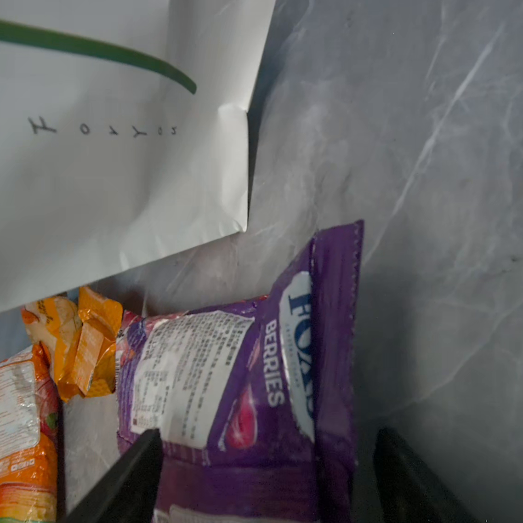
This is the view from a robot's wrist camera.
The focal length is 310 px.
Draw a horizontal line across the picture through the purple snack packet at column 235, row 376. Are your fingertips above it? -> No.
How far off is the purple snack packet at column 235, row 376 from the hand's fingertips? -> Measured at the fingertips, my distance to the purple snack packet at column 235, row 376 is 22 millimeters.
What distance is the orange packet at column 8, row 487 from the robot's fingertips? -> Right now, the orange packet at column 8, row 487 is 247 millimeters from the gripper tips.
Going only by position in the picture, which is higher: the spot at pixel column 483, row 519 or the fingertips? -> The fingertips are higher in the picture.
